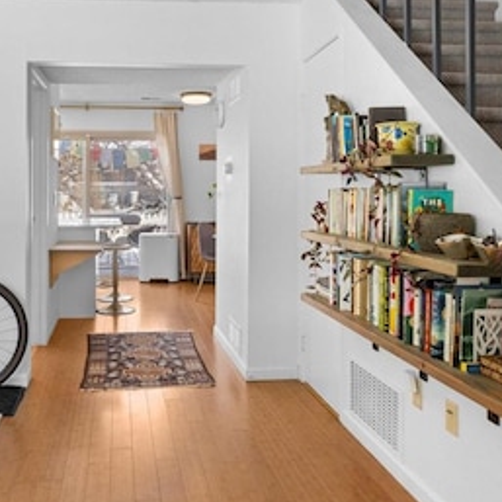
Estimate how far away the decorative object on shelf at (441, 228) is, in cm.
221.5
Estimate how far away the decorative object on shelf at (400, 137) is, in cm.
253.9
